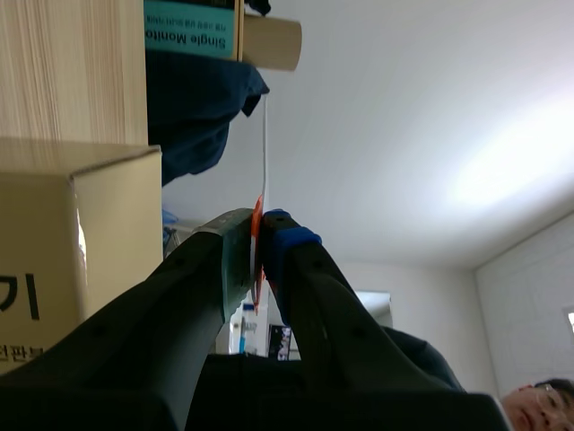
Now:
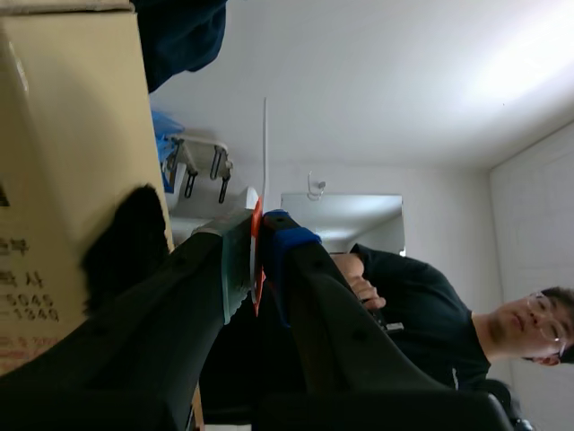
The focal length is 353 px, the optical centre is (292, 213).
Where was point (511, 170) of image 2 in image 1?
[495, 270]
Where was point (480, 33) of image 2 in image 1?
[453, 149]
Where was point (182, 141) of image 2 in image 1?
[174, 231]
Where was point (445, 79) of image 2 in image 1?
[425, 185]
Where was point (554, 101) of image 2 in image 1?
[526, 208]
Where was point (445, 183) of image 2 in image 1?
[432, 282]
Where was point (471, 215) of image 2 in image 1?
[460, 315]
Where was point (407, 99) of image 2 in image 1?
[391, 201]
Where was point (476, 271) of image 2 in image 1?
[470, 376]
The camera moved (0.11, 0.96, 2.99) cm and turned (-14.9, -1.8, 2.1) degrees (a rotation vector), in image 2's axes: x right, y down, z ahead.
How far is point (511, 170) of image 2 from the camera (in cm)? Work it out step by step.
In image 1: (495, 270)
Lens distortion: small
Without the rotation = (495, 270) rotated by (14.9, 1.8, -2.1) degrees = (509, 170)
Shift in x = 509 - 511 = -2 px, too small to triangulate
Depth by eye: about 226.6 cm
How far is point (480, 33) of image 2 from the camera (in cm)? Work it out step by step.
In image 1: (453, 149)
Lens distortion: small
Without the rotation = (453, 149) rotated by (14.9, 1.8, -2.1) degrees = (478, 38)
Shift in y = 38 - 33 = 5 px, too small to triangulate
Depth by eye: about 123.3 cm
